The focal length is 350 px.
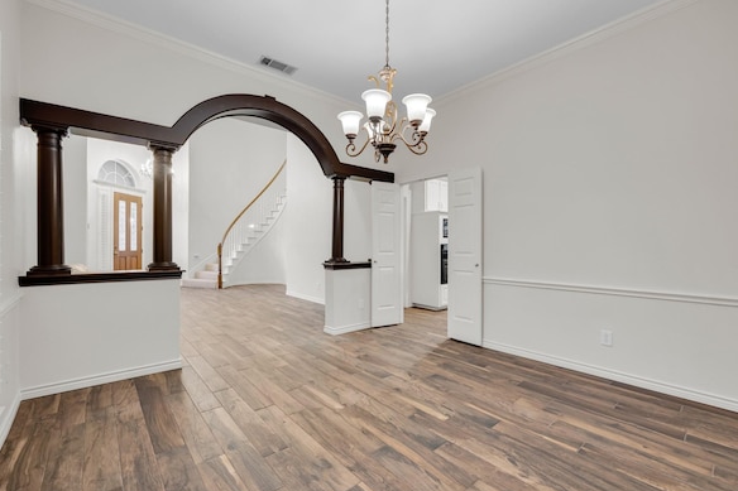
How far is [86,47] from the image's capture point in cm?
299

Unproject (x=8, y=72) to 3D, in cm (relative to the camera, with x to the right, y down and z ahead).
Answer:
(-243, -117, 236)

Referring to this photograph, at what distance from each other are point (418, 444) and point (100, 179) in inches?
360

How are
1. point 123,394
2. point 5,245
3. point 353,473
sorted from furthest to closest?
point 123,394
point 5,245
point 353,473

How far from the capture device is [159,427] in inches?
89.4

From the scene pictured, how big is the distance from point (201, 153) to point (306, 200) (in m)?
4.25

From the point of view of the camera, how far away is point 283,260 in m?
10.2

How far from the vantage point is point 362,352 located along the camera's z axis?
3847mm

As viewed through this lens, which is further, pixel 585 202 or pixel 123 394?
pixel 585 202

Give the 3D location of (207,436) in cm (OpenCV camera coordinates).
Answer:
(-100, 119, 217)

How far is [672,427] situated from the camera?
7.71 ft

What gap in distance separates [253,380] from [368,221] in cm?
264

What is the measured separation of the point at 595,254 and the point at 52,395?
15.5 feet

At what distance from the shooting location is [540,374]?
3.29 meters

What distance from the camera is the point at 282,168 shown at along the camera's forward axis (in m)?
9.90

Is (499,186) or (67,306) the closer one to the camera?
(67,306)

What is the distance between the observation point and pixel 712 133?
2.74 meters

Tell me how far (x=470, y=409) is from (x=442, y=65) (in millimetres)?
3413

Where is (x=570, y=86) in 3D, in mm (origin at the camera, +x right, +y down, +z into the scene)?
(1962, -1548, 3491)

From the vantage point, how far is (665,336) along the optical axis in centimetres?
290

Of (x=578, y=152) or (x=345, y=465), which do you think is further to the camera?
(x=578, y=152)

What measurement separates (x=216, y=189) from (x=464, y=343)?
27.5 feet

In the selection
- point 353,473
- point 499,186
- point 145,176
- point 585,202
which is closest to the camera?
point 353,473
